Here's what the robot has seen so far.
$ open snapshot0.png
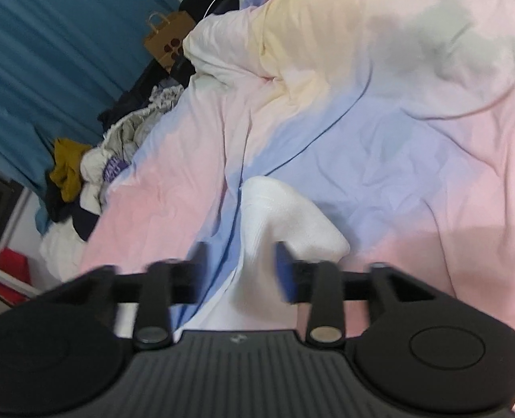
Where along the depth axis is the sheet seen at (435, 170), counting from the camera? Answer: 9.0 in.
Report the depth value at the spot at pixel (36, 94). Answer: 45.9 in.
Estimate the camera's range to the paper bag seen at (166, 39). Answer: 51.2 in.
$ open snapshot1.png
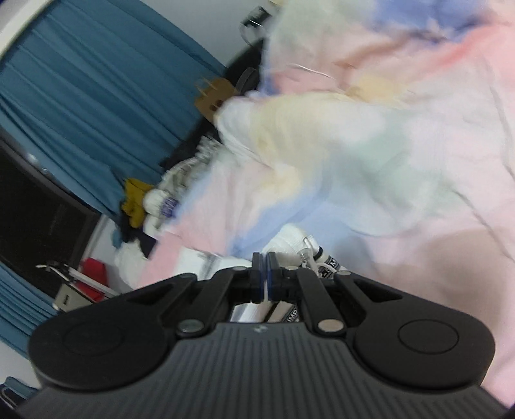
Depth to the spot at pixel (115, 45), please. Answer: 48.9 in.
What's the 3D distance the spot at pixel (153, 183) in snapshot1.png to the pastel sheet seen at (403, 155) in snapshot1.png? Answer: 64.8 in.
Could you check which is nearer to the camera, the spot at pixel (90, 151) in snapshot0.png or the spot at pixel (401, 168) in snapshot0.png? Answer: The spot at pixel (401, 168) in snapshot0.png.
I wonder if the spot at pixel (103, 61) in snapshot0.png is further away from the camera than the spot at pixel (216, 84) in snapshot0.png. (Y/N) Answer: Y.
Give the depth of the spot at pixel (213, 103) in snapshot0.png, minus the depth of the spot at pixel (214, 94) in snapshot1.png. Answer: -36.9 in.
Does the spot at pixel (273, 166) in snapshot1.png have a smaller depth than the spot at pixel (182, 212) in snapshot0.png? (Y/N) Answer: N.
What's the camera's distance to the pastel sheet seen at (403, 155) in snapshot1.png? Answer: 9.4 in.
